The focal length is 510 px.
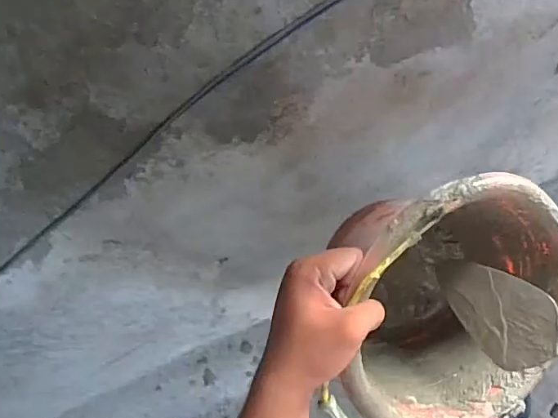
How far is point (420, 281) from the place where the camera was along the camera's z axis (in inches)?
25.53

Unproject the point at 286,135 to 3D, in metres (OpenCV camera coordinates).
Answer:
(0.008, -0.100, 0.688)

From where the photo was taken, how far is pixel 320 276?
0.40 m

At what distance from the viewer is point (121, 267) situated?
2.818 ft

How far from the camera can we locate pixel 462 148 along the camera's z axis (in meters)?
0.93

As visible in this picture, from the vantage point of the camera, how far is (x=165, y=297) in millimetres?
1078

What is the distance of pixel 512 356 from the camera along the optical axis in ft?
1.46

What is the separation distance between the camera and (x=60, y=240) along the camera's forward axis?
27.98 inches

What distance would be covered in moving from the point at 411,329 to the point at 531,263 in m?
0.18

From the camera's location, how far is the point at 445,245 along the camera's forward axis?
0.63 metres

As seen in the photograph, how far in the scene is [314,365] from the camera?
0.38m

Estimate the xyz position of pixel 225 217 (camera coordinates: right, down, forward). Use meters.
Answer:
(-0.091, 0.015, 0.844)

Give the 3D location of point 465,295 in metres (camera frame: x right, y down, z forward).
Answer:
(0.192, 0.092, 0.494)
